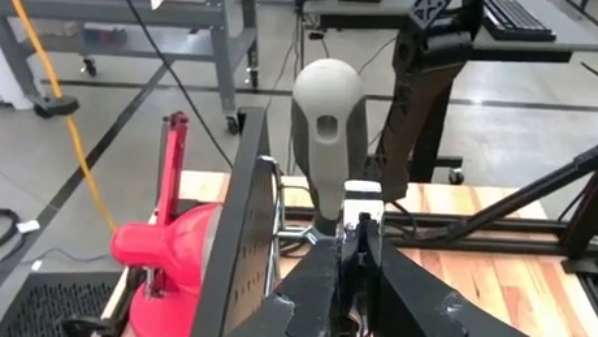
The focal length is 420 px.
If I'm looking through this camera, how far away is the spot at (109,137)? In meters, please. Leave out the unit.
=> 2.61
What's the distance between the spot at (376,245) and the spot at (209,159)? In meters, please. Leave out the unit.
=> 2.29
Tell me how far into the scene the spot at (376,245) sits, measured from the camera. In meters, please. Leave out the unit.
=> 0.09
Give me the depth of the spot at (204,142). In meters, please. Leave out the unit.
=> 2.45
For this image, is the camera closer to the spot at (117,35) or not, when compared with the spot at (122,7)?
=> No
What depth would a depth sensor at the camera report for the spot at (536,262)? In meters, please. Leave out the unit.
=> 0.74
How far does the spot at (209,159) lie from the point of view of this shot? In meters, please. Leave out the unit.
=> 2.32
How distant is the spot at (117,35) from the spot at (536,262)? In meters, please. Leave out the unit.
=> 2.62
